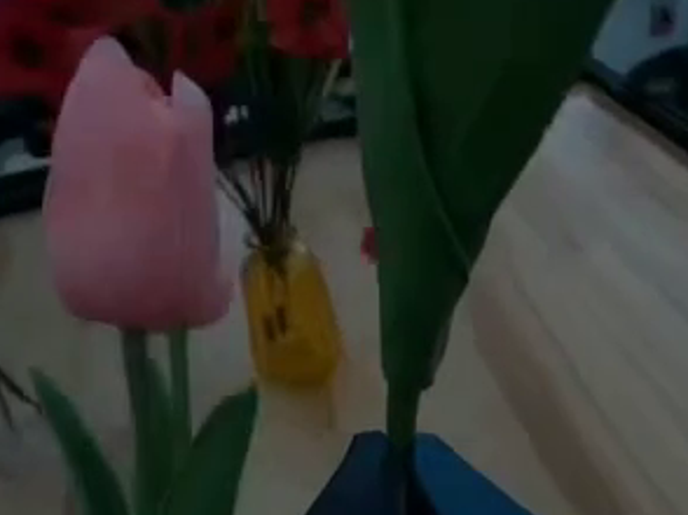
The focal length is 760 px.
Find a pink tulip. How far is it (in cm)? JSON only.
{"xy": [132, 200], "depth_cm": 13.0}
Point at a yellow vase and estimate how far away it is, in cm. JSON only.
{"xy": [289, 305], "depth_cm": 51.9}
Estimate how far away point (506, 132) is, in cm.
8.9
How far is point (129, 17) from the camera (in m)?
0.265
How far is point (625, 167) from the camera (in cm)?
71.7
